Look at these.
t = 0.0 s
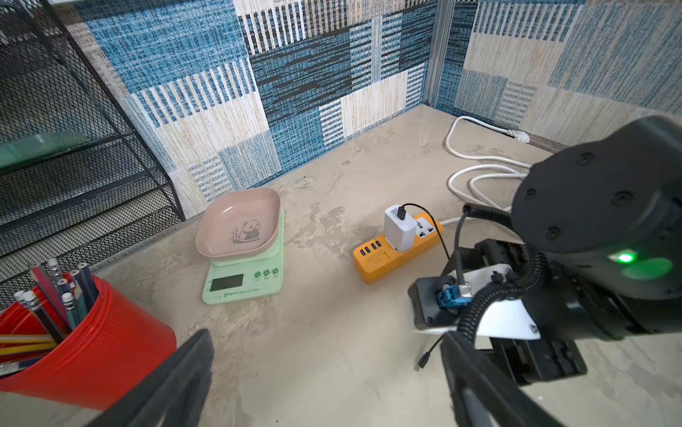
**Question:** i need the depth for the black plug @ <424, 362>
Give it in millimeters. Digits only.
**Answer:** 299

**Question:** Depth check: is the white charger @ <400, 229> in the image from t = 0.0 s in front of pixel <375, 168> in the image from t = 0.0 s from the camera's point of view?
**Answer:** Yep.

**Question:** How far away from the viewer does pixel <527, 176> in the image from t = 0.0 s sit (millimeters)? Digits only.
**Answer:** 144

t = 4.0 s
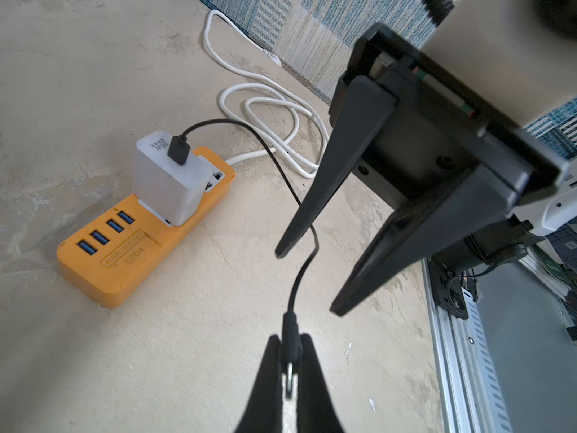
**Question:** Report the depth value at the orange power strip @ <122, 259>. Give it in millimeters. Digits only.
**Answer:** 173

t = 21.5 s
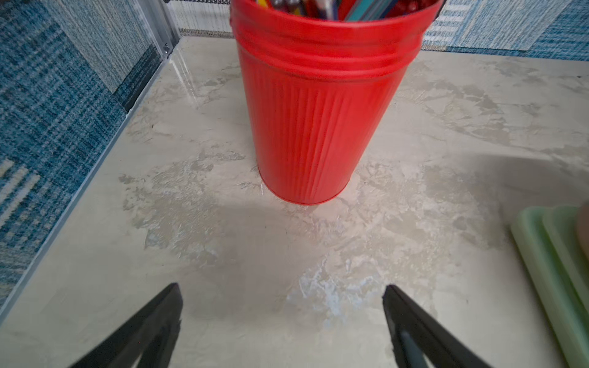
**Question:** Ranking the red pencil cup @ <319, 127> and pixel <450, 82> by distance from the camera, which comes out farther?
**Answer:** pixel <450, 82>

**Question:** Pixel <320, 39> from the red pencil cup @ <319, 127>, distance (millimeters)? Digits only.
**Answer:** 48

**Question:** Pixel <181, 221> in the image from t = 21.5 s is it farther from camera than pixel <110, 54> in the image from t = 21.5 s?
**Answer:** Nope.

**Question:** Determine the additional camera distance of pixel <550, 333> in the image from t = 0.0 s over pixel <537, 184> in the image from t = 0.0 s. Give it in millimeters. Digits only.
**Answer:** 34

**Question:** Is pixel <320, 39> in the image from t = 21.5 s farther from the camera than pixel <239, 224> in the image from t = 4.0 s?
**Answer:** Nope.

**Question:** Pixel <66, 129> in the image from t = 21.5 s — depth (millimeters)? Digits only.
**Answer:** 249

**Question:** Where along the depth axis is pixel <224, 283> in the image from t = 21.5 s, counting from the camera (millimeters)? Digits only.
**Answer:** 172

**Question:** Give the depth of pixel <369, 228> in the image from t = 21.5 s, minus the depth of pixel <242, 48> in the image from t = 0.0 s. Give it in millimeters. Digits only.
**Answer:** -264

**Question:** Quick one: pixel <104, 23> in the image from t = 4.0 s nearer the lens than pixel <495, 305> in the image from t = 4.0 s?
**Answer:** Yep.

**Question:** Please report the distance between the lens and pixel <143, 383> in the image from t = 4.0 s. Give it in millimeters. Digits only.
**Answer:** 170

